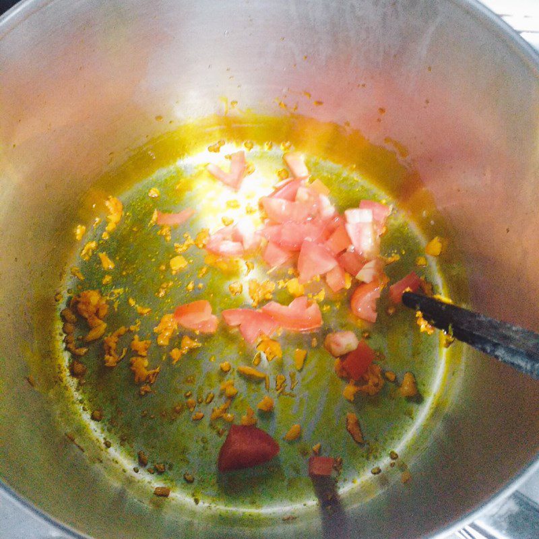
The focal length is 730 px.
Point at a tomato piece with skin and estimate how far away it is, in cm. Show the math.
Position in the image: (246, 448)
Opposite edges: (218, 457), (274, 440)
Size in the image = √((274 − 218)² + (457 − 440)²) = 59 px
Real size ≈ 2.5 cm
Depth = focal length × real size / size in the image = 730 × 2.5 / 59 = 30.9 cm
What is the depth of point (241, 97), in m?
0.371
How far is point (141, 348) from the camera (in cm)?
33.2
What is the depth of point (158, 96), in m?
0.360
